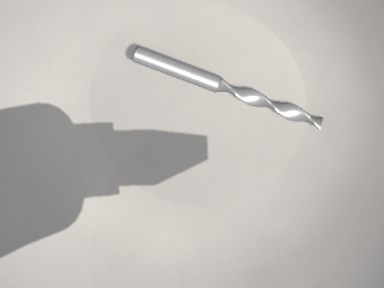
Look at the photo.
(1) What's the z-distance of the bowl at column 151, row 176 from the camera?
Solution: Around 26.3 cm.
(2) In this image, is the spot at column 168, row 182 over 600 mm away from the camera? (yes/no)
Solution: No.
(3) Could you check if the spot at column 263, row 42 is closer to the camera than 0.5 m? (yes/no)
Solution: Yes.
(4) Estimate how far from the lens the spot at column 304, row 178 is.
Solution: Around 25.5 cm.
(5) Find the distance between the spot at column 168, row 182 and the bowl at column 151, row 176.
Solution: Around 0.6 cm.
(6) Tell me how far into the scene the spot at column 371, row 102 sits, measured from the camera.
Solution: Around 23.6 cm.
